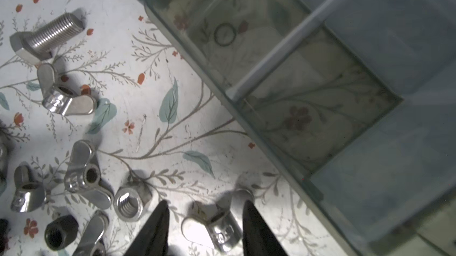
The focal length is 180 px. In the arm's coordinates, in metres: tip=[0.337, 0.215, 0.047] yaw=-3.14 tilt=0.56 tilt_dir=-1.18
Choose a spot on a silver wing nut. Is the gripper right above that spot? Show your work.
Silver wing nut: at (212, 230)
Going straight down, the gripper lands at: (216, 183)
Offset right in the picture ~ -0.002 m
Offset up in the picture ~ -0.027 m
Picture right, in the arm's axes = (cos(yaw), sin(yaw)) = (cos(-3.14), sin(-3.14)) = (-1.000, -0.002)
Picture up, in the arm's axes = (-sin(yaw), cos(yaw)) = (0.002, -1.000)
Move = offset right * picture right + offset up * picture up = -0.002 * (-1.000, -0.002) + (-0.027) * (0.002, -1.000) = (0.002, 0.027) m
Target = tip + move = (0.337, 0.215) + (0.002, 0.027) = (0.339, 0.242) m
Distance to move = sqrt(0.002**2 + 0.027**2) = 0.027 m
Lined up (within 0.02 m)? 0.027 >= 0.02, so no
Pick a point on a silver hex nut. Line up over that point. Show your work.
Silver hex nut: at (131, 205)
Going straight down, the gripper lands at: (216, 183)
Offset right in the picture ~ -0.062 m
Offset up in the picture ~ -0.016 m
Picture right, in the arm's axes = (cos(yaw), sin(yaw)) = (cos(-3.14), sin(-3.14)) = (-1.000, -0.002)
Picture up, in the arm's axes = (-sin(yaw), cos(yaw)) = (0.002, -1.000)
Move = offset right * picture right + offset up * picture up = -0.062 * (-1.000, -0.002) + (-0.016) * (0.002, -1.000) = (0.062, 0.016) m
Target = tip + move = (0.337, 0.215) + (0.062, 0.016) = (0.399, 0.231) m
Distance to move = sqrt(0.062**2 + 0.016**2) = 0.064 m
Already lined up (within 0.02 m)? 0.064 >= 0.02, so no
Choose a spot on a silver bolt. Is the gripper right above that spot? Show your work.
Silver bolt: at (45, 33)
Going straight down, the gripper lands at: (216, 183)
Offset right in the picture ~ -0.132 m
Offset up in the picture ~ 0.107 m
Picture right, in the arm's axes = (cos(yaw), sin(yaw)) = (cos(-3.14), sin(-3.14)) = (-1.000, -0.002)
Picture up, in the arm's axes = (-sin(yaw), cos(yaw)) = (0.002, -1.000)
Move = offset right * picture right + offset up * picture up = -0.132 * (-1.000, -0.002) + 0.107 * (0.002, -1.000) = (0.132, -0.107) m
Target = tip + move = (0.337, 0.215) + (0.132, -0.107) = (0.469, 0.108) m
Distance to move = sqrt(0.132**2 + (-0.107)**2) = 0.170 m
Lined up (within 0.02 m)? 0.170 >= 0.02, so no
